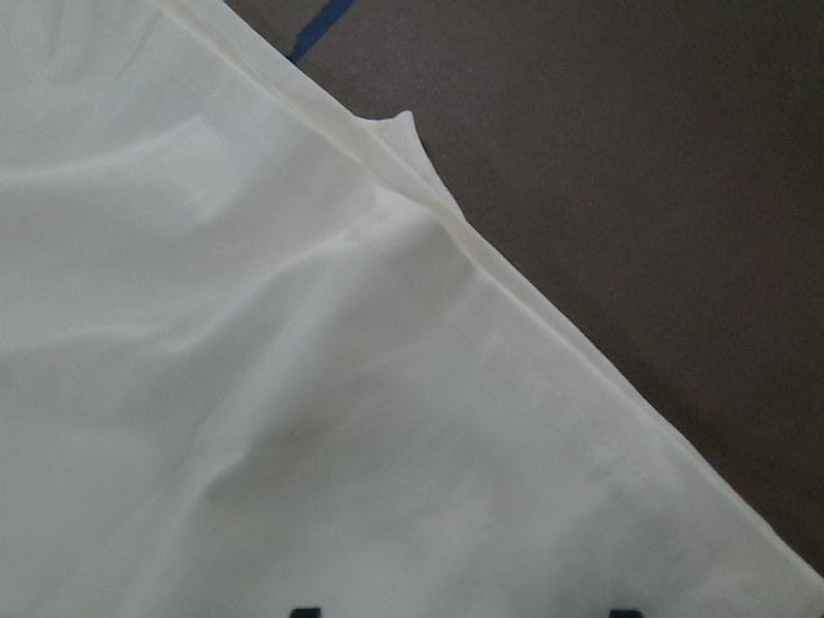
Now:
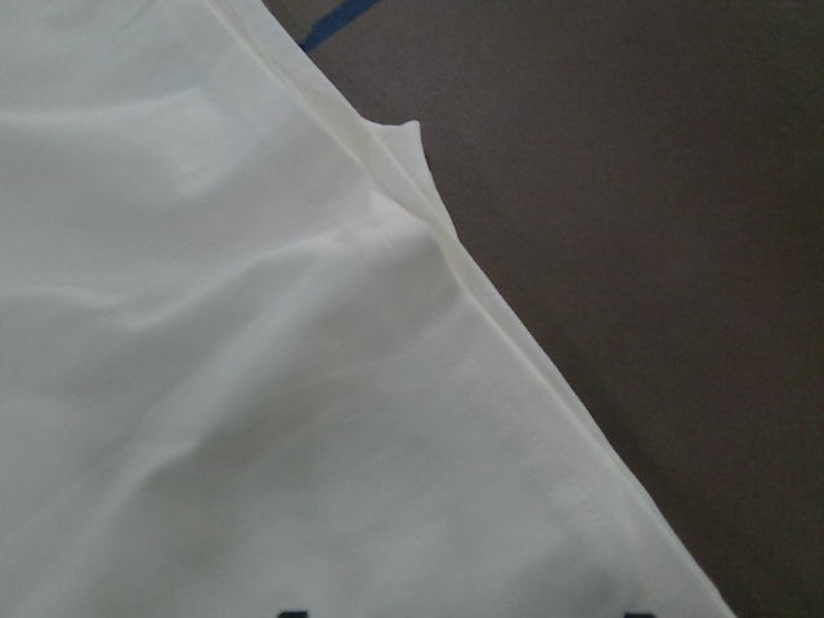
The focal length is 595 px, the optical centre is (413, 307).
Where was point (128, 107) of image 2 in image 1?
[137, 146]
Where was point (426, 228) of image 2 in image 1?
[431, 213]
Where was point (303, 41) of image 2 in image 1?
[290, 53]
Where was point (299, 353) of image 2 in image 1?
[328, 353]
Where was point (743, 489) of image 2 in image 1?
[784, 422]
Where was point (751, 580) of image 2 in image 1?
[803, 511]
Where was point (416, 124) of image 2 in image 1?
[409, 114]
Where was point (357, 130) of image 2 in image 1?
[353, 130]
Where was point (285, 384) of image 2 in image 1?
[319, 384]
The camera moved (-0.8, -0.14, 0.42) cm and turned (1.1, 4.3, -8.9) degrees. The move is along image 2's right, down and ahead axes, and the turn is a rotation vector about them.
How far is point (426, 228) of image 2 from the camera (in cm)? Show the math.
Match in image 1: (431, 213)
Lens distortion: small
Without the rotation = (431, 213) rotated by (-1.1, -4.3, 8.9) degrees = (400, 225)
Parallax in x = 400 − 426 = -26 px
Pixels from centre = 400 − 413 = -13 px
Depth = (focal length × move right − pixels from centre × move ahead) ÷ parallax = (595 × (-0.8) − (-13) × 0.42) ÷ (-26) = (-476 − (-5.46)) ÷ (-26) = -470.54 ÷ (-26) = 18.1 cm
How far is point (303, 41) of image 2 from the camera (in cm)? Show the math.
Match in image 1: (290, 53)
Lens distortion: small
Without the rotation = (290, 53) rotated by (-1.1, -4.3, 8.9) degrees = (285, 43)
Parallax in x = 285 − 303 = -18 px
Pixels from centre = 285 − 413 = -128 px
Depth = (focal length × move right − pixels from centre × move ahead) ÷ parallax = (595 × (-0.8) − (-128) × 0.42) ÷ (-18) = (-476 − (-53.76)) ÷ (-18) = -422.24 ÷ (-18) = 23.5 cm
